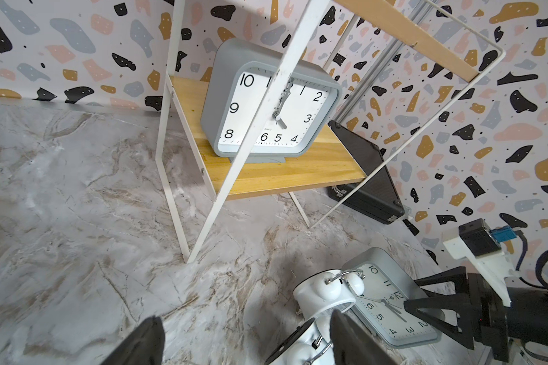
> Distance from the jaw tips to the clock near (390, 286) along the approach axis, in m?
~0.194 m
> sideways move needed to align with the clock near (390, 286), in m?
right by 0.225 m
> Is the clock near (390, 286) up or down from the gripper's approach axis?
down
